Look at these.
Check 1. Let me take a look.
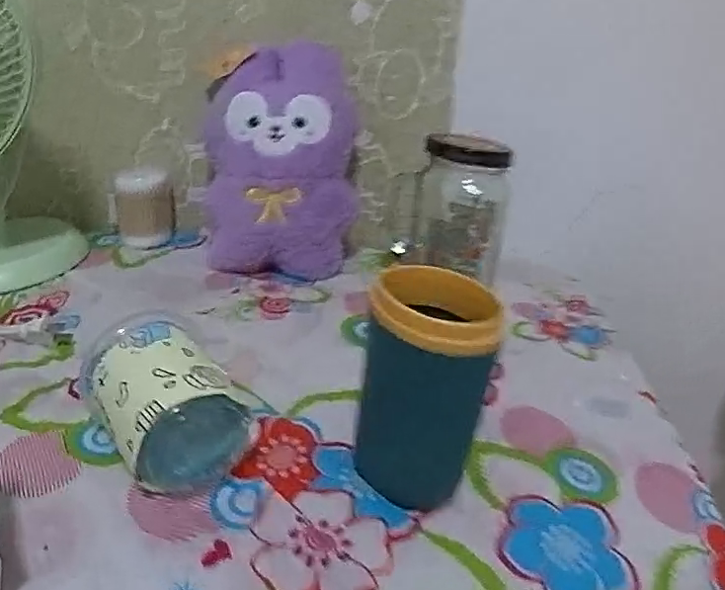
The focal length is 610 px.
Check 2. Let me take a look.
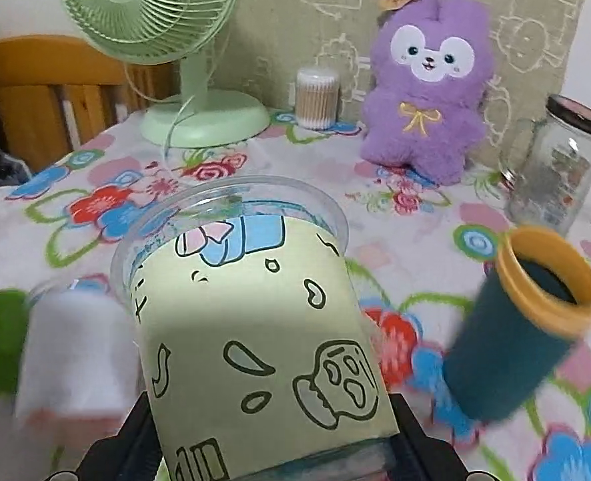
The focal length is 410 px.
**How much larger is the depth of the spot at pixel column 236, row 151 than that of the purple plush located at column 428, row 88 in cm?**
7.4

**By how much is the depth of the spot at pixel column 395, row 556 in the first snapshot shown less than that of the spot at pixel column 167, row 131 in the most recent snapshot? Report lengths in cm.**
21.3

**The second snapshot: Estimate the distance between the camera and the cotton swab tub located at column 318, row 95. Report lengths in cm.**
51.0

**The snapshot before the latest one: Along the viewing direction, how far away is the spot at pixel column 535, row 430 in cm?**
37.9

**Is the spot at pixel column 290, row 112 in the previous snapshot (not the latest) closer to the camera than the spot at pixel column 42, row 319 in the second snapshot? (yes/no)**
No.

